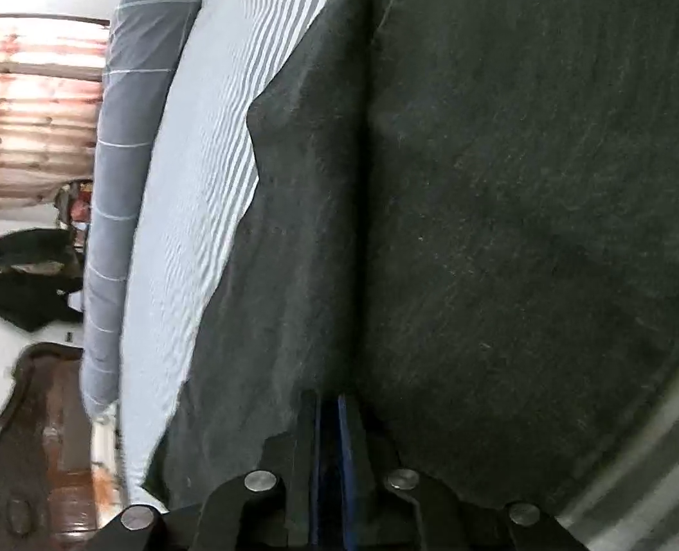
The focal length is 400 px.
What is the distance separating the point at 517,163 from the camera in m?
0.082

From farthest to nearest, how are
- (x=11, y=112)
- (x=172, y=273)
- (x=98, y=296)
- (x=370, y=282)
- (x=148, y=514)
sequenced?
(x=11, y=112), (x=98, y=296), (x=172, y=273), (x=370, y=282), (x=148, y=514)

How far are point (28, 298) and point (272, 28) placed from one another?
2.597m

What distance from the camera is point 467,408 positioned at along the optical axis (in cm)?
9.0

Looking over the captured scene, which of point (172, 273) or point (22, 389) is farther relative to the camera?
point (22, 389)

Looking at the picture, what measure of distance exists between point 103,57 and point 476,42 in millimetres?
3517

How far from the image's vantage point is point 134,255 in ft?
3.195

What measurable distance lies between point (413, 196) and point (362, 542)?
88 millimetres

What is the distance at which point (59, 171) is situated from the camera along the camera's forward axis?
9.102ft

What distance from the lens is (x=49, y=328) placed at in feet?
6.654

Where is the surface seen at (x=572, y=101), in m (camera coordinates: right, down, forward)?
(0.050, -0.038, 0.069)

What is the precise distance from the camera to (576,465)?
2.54 inches

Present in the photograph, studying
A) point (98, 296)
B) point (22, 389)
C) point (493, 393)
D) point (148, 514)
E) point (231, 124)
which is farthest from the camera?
point (22, 389)

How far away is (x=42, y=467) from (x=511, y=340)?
78.52 inches

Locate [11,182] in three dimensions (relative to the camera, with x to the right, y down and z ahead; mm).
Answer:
(-2881, -890, 2552)

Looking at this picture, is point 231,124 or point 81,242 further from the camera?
point 81,242

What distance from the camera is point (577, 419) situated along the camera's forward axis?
0.066m

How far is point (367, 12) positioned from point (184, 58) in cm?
77.9

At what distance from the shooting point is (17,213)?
2.702 meters

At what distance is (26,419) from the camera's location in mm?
1415

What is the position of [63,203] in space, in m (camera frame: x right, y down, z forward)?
(-2.349, -0.658, 2.765)

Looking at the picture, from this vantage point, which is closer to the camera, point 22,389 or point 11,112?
point 22,389

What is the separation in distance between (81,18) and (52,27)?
255mm
